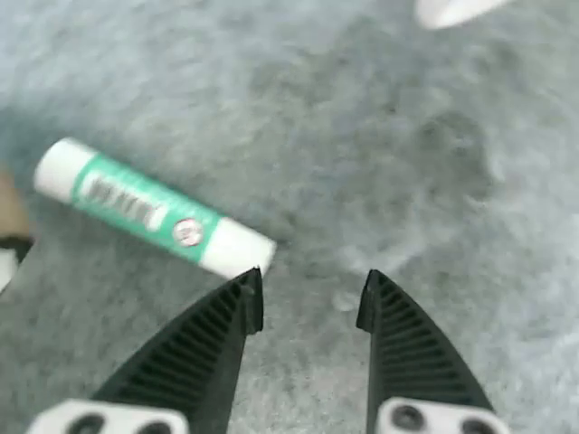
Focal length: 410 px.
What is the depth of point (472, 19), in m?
0.150
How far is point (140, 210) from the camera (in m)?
0.145
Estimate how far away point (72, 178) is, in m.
0.141
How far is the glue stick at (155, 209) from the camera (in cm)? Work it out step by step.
True size ≈ 2.0 cm
Edge pixels: (142, 237), (167, 187)
Size in the image = √((167 − 142)² + (237 − 187)²) = 56 px
Depth = focal length × true size ÷ size in the image = 410 × 2.0 ÷ 56 = 14.6 cm
